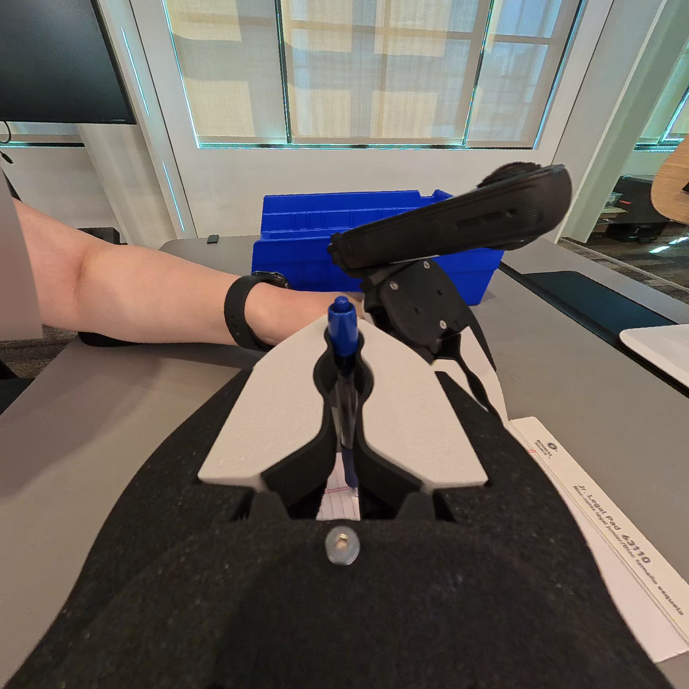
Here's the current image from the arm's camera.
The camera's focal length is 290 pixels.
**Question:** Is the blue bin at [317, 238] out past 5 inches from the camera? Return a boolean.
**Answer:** true

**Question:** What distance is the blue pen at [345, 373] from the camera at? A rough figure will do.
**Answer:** I'd estimate 12 centimeters.

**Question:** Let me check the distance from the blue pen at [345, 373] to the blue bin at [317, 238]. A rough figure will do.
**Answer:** ~20 centimeters

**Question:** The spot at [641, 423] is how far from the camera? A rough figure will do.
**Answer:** That's 23 centimeters.

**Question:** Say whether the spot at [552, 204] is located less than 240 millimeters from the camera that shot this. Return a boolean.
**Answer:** true

